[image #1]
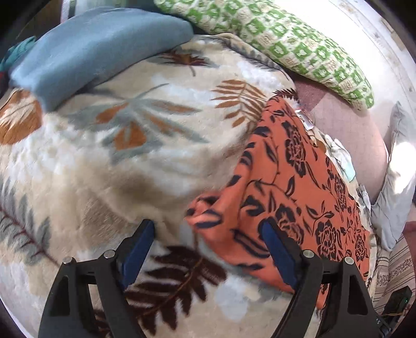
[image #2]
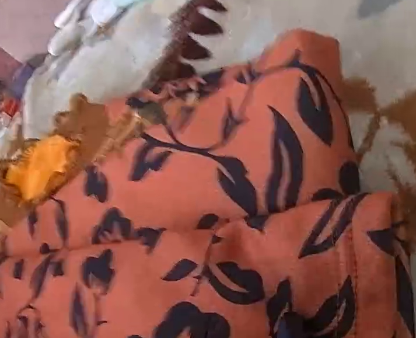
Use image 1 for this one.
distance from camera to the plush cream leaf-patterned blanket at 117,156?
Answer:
About 0.109 m.
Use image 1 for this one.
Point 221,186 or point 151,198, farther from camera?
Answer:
Point 221,186 is deeper.
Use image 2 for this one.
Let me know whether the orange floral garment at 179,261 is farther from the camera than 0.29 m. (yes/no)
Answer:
No
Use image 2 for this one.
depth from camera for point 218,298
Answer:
Close to 0.125 m.
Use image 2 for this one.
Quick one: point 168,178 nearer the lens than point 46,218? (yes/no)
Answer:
Yes
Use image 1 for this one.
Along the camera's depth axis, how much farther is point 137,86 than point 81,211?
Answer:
Approximately 0.082 m.
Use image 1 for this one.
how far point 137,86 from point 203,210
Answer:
My estimate is 0.176 m.
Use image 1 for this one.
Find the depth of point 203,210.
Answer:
I'd say 0.117 m.
